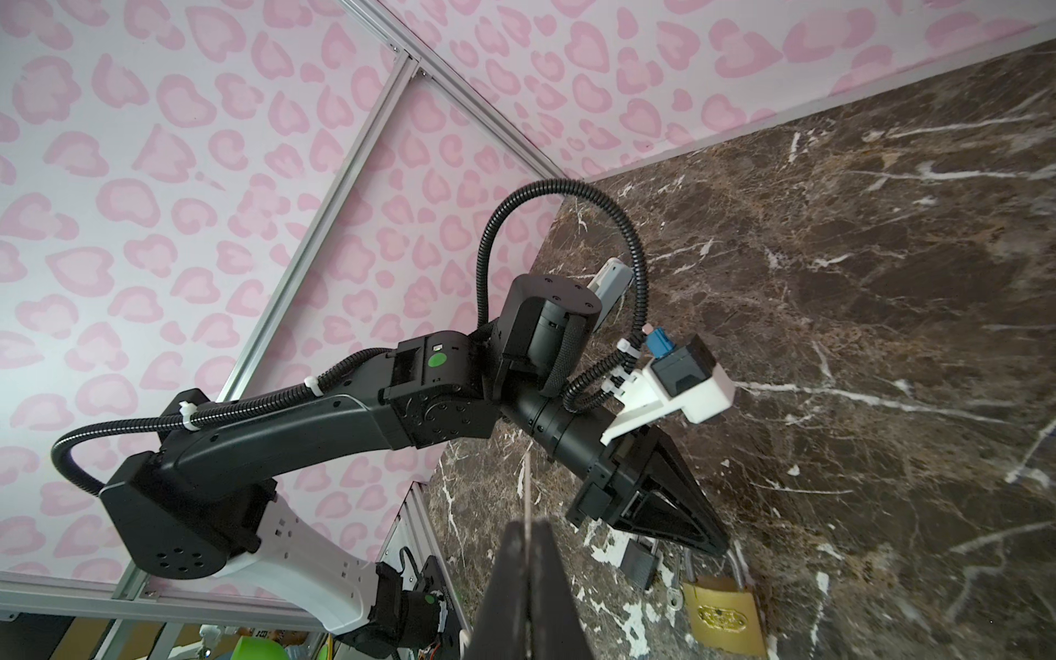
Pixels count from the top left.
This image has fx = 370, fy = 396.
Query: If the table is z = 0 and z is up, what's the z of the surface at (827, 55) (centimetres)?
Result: 3.0 centimetres
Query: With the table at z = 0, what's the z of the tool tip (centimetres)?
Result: 27.2 centimetres
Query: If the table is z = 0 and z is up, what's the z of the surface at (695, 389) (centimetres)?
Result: 12.8 centimetres
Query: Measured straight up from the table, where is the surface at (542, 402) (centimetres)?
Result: 16.3 centimetres
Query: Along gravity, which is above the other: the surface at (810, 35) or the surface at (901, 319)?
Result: The surface at (810, 35)
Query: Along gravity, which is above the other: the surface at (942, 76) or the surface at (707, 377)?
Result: The surface at (707, 377)
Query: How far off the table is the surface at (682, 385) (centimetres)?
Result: 13.2 centimetres
